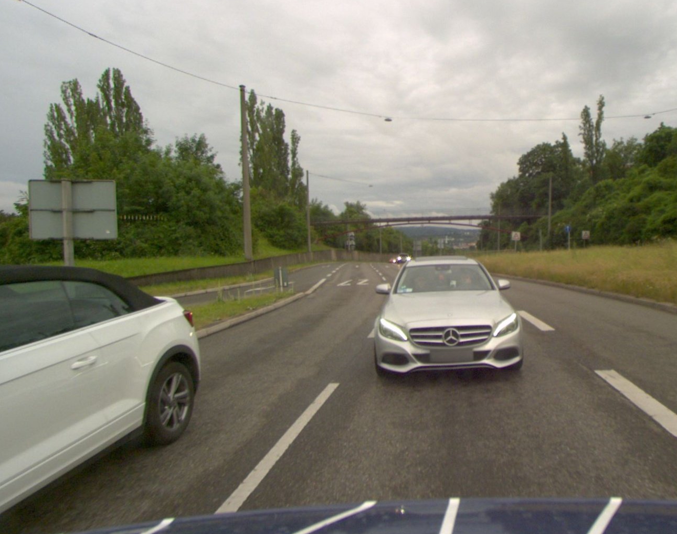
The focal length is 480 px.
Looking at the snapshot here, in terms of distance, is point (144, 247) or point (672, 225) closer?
point (144, 247)

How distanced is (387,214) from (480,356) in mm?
73544

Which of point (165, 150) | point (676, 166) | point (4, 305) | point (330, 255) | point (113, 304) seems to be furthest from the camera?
point (330, 255)

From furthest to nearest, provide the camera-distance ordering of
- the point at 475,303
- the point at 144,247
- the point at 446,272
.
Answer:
1. the point at 144,247
2. the point at 446,272
3. the point at 475,303

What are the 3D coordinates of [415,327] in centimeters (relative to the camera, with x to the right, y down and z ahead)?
(93, 71, 550)

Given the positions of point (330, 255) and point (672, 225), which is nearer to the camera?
point (672, 225)

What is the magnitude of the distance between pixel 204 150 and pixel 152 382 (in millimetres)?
39011

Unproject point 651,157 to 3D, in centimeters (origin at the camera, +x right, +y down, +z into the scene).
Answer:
(4607, -1628, 6180)

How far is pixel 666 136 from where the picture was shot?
6177cm

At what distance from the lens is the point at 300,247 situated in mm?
64227

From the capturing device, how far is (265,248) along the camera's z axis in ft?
158

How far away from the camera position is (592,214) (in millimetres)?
51789

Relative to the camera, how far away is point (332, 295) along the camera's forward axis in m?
19.5

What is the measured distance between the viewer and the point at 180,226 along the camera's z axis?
34.4 m

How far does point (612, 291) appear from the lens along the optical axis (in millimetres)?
13317

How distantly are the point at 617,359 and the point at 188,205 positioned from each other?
3195 cm

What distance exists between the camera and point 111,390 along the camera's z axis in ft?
12.3

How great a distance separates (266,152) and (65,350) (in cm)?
7512

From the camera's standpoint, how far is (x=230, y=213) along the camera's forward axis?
123 ft

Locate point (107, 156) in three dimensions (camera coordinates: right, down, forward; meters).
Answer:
(-13.55, -6.88, 33.90)

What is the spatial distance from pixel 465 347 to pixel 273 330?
22.3 ft

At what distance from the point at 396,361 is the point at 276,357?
345 cm

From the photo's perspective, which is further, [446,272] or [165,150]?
[165,150]
